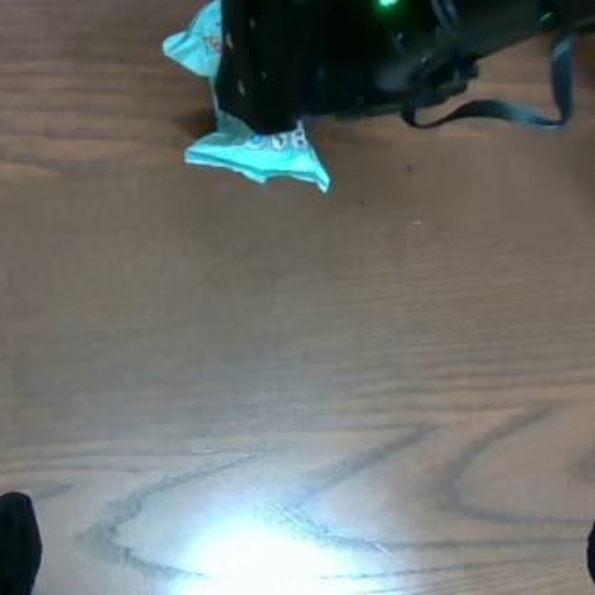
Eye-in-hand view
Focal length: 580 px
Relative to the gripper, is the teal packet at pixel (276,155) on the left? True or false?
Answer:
True
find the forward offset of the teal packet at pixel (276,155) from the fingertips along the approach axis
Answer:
257 millimetres
